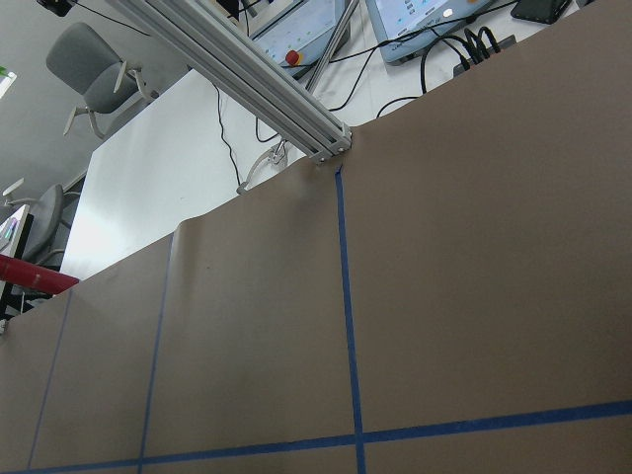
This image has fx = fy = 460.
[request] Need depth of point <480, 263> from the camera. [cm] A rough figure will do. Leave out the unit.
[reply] 46
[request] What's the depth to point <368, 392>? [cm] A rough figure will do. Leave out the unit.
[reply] 48
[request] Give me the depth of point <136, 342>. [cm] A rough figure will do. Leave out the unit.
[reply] 82
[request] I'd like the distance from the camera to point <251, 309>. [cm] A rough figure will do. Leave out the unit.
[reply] 65
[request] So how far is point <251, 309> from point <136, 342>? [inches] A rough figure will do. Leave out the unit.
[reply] 12
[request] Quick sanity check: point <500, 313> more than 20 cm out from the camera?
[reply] yes
